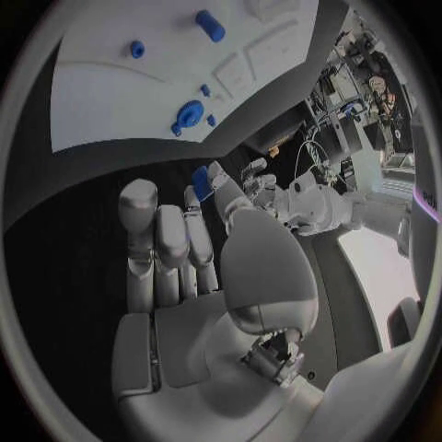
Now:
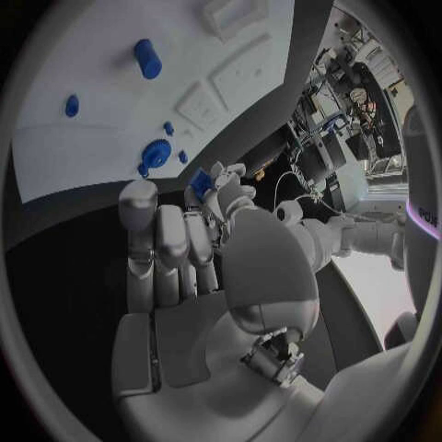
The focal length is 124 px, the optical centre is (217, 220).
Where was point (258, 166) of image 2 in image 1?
[273, 142]
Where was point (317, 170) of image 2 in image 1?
[332, 152]
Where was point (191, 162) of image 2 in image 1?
[216, 127]
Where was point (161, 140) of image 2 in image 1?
[197, 101]
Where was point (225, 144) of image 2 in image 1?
[247, 113]
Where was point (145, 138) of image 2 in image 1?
[183, 97]
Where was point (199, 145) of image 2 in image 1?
[226, 111]
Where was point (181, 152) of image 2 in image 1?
[210, 116]
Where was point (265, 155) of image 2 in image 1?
[281, 131]
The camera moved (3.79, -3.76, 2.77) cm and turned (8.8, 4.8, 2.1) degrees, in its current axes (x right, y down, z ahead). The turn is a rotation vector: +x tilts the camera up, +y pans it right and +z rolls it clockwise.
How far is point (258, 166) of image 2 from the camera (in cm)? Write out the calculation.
In image 1: (273, 142)
Lens distortion: too large to triangulate
Estimated depth ≈ 136.2 cm
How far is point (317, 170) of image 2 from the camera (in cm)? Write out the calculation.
In image 1: (332, 152)
Lens distortion: too large to triangulate
Estimated depth ≈ 89.4 cm
